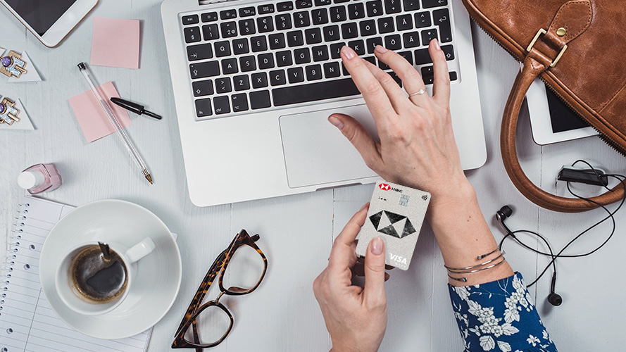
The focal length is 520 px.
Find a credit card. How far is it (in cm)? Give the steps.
Position in the image: (394, 222)
Edges: (385, 263), (403, 186)
Size in pixels = √((403 - 385)² + (263 - 186)²) = 79 px
Physical size ≈ 7.4 cm
Depth = focal length × physical size / size in pixels = 520 × 7.4 / 79 = 48.7 cm
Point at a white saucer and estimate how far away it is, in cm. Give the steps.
Position in the image: (149, 267)
Edges: (73, 210), (158, 321)
Size in pixels = √((158 - 73)² + (321 - 210)²) = 140 px
Physical size ≈ 14.6 cm
Depth = focal length × physical size / size in pixels = 520 × 14.6 / 140 = 54.2 cm
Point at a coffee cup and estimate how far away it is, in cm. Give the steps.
Position in the image: (98, 275)
Edges: (60, 297), (153, 243)
Size in pixels = √((153 - 60)² + (297 - 243)²) = 108 px
Physical size ≈ 10.9 cm
Depth = focal length × physical size / size in pixels = 520 × 10.9 / 108 = 52.5 cm
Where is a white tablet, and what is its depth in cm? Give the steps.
Position in the image: (553, 117)
Edges: (526, 93), (577, 138)
Size in pixels = √((577 - 526)² + (138 - 93)²) = 68 px
Physical size ≈ 7.1 cm
Depth = focal length × physical size / size in pixels = 520 × 7.1 / 68 = 54.3 cm
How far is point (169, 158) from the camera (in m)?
0.572
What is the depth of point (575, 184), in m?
0.582
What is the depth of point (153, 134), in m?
0.571
